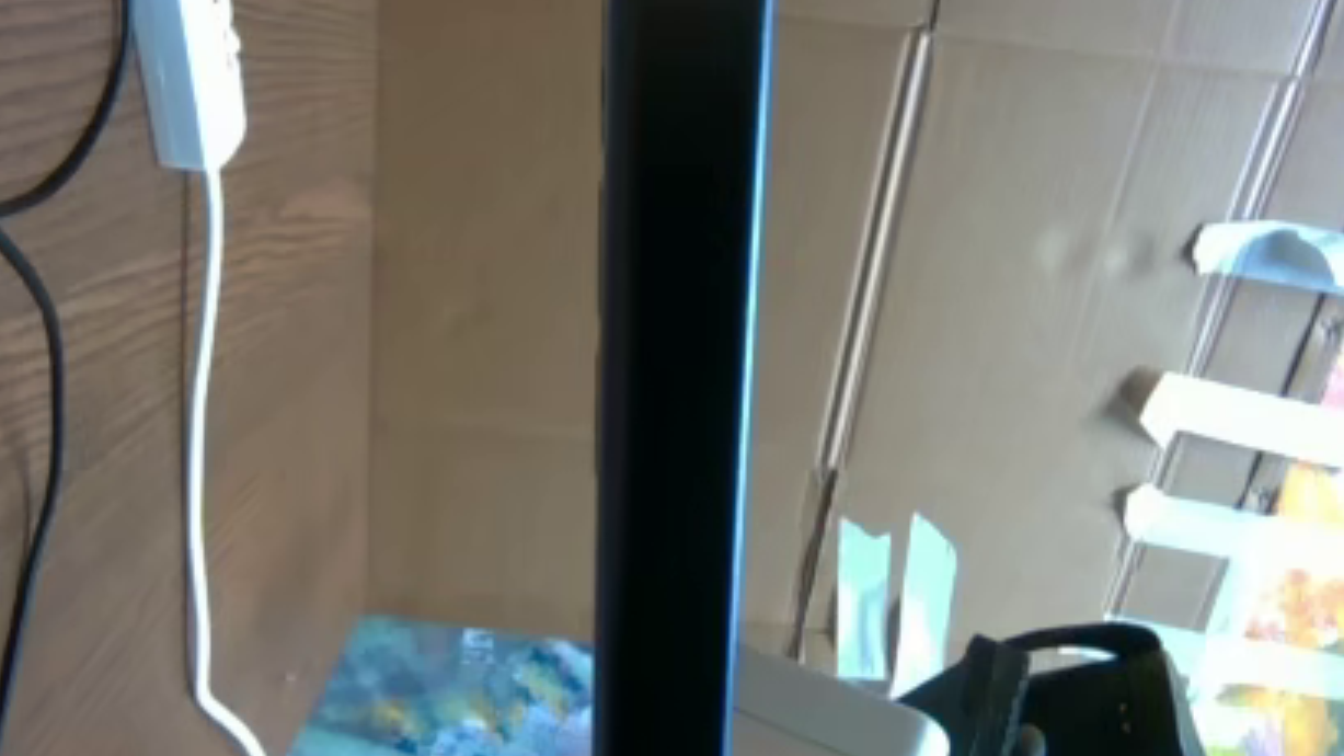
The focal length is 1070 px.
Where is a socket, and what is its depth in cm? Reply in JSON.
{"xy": [188, 44], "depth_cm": 46.0}
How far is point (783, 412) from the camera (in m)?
1.007
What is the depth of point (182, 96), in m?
0.476
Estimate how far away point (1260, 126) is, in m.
0.893
